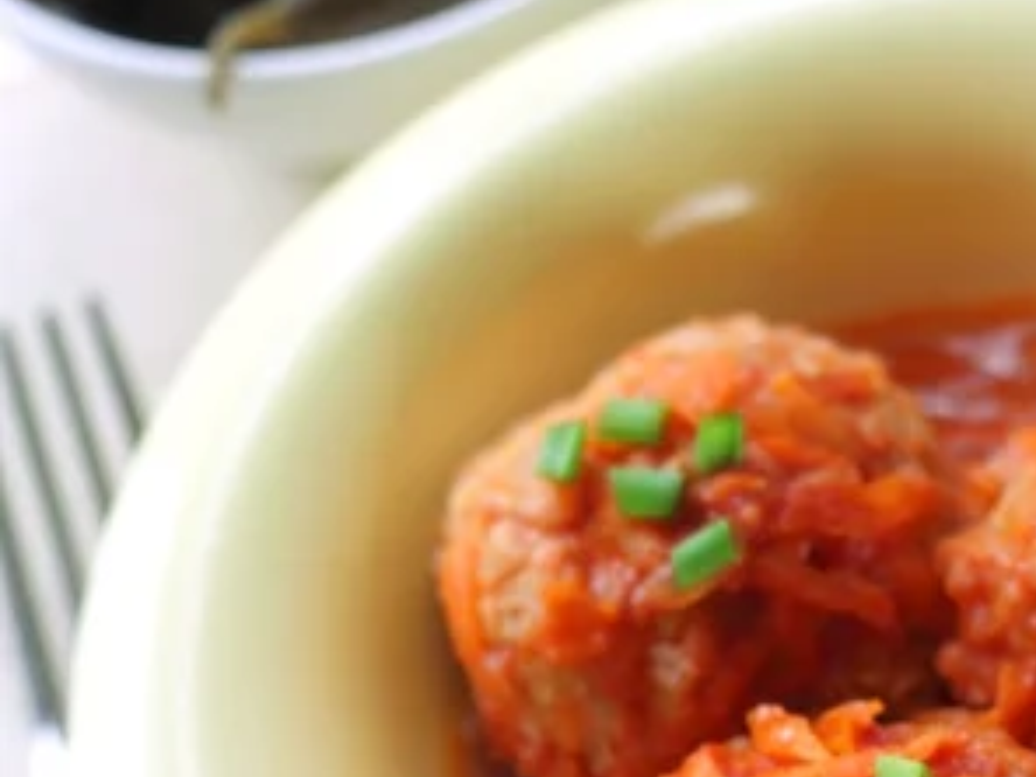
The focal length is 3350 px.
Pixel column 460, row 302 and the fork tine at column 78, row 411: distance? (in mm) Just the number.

66

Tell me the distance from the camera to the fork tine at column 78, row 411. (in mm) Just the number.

406

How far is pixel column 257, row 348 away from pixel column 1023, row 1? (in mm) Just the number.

91

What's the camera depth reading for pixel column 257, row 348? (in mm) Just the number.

355

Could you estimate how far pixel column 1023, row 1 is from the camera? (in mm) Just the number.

364

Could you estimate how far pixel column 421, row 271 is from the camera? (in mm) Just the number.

360

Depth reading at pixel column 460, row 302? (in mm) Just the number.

364

